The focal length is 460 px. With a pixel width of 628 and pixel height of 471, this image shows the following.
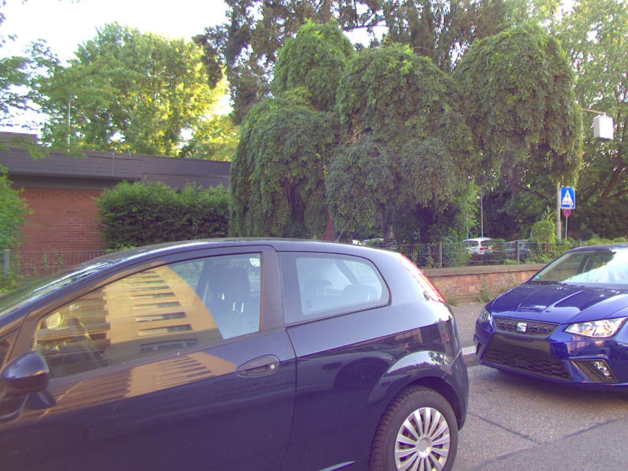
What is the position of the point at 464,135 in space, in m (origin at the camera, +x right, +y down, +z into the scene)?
(3.00, -1.91, 8.92)

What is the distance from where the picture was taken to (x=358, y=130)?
31.6 ft

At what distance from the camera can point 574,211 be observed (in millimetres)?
29136

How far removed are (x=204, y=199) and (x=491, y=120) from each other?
9.04 m

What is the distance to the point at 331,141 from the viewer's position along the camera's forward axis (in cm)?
995

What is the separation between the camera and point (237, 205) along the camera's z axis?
11011 millimetres

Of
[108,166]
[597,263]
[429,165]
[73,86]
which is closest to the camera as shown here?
[597,263]

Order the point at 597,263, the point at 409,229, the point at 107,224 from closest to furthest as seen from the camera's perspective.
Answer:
the point at 597,263 → the point at 409,229 → the point at 107,224

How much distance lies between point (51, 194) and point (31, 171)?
88 cm

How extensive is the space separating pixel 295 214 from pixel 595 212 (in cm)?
2456

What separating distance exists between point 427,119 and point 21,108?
787 centimetres

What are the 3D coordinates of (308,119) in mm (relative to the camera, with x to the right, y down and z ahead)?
(-95, -2385, 9876)

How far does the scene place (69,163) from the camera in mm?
14942

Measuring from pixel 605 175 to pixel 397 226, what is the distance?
2761 cm

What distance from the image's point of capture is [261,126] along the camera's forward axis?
33.2 ft

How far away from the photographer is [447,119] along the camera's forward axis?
29.3 ft

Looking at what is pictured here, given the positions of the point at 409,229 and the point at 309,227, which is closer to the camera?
the point at 309,227

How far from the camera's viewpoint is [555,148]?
8.78 meters

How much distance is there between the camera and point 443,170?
8606 mm

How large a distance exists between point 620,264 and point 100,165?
1452cm

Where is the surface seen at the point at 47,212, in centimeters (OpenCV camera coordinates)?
(-834, -72, 1544)

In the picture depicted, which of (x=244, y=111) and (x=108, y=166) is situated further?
(x=108, y=166)

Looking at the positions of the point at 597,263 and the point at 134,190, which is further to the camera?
the point at 134,190
